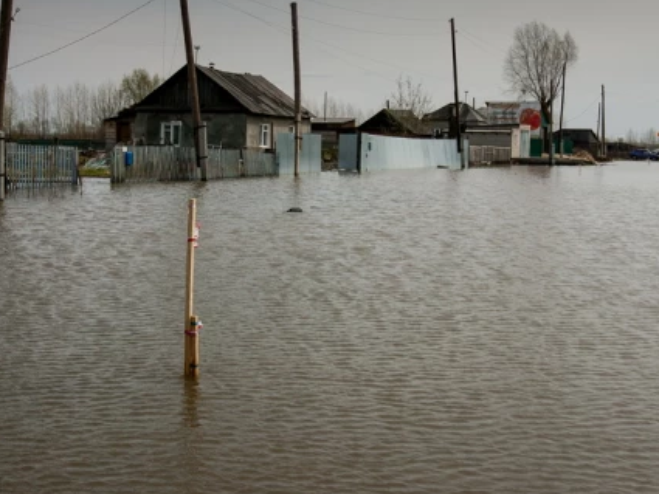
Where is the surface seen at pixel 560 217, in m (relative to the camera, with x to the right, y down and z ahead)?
(5.34, -0.68, 24.36)

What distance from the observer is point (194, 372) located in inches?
305

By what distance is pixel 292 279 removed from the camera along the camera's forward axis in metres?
13.1

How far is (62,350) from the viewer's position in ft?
28.5

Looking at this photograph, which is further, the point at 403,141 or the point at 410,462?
the point at 403,141

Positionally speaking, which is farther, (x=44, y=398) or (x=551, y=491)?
(x=44, y=398)

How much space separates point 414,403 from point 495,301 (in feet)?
15.3

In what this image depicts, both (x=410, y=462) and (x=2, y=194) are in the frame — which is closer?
(x=410, y=462)

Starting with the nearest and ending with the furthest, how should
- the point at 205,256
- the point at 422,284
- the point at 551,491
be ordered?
the point at 551,491, the point at 422,284, the point at 205,256

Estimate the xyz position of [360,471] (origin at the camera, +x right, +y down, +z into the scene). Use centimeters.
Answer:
(17, 120, 566)

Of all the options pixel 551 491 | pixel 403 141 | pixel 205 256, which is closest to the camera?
pixel 551 491

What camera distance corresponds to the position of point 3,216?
22.3 meters

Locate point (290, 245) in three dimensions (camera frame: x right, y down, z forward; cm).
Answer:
(-62, -3, 1700)

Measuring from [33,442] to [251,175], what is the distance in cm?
4115

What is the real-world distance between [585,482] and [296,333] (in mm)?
4443

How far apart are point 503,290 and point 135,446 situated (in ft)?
23.3

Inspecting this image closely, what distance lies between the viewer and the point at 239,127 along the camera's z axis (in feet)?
206

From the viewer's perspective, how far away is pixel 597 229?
20973 millimetres

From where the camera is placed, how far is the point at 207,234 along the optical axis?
729 inches

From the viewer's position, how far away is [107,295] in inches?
459

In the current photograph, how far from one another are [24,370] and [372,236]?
1132 cm

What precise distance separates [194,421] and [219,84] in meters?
56.9

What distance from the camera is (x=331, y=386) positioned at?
759cm
